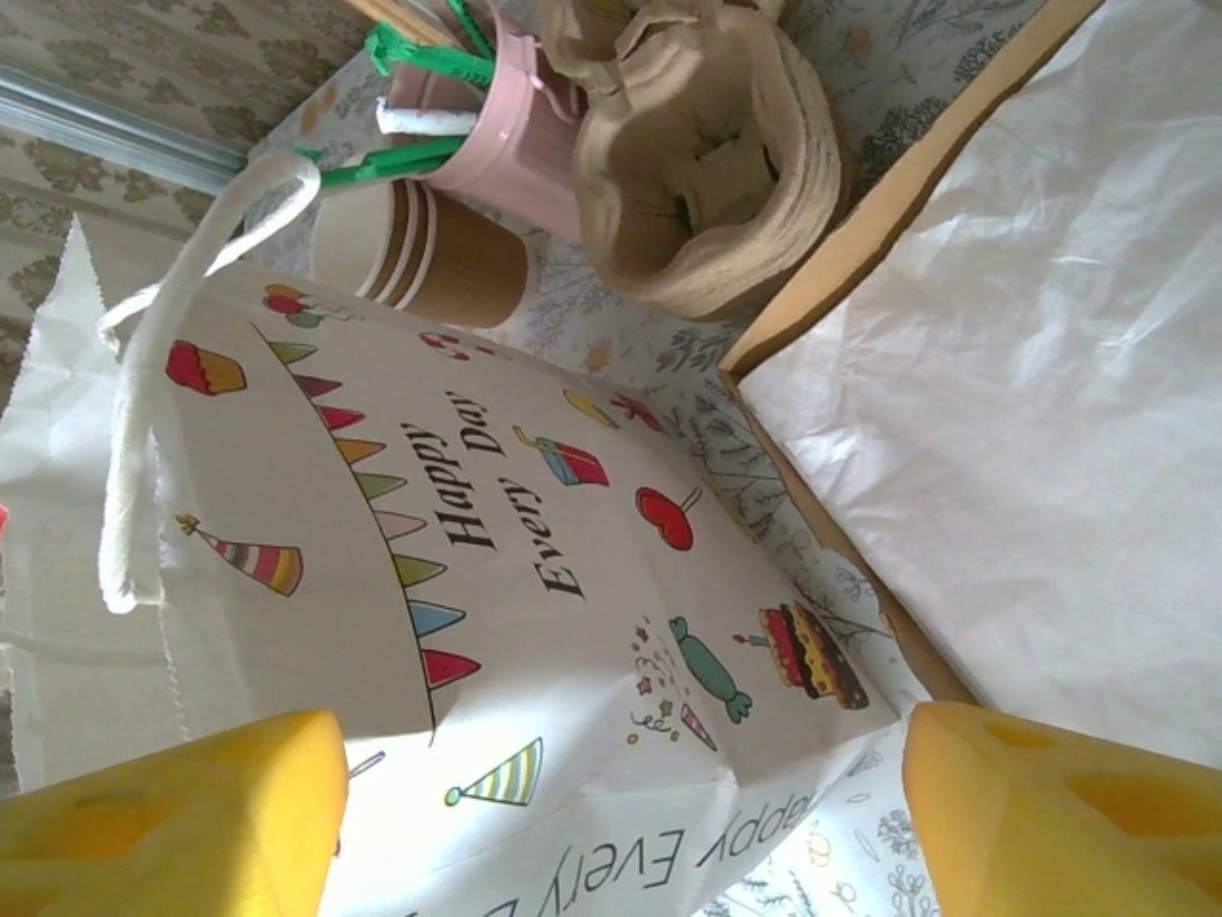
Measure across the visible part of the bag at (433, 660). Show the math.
Physical span ≈ 28.6 cm
Edge pixels: (24, 372), (739, 875)
Span in the image = √((739 − 24)² + (875 − 372)²) = 874 px
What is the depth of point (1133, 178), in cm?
23.4
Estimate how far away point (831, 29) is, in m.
0.357
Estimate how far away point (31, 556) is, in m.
0.243
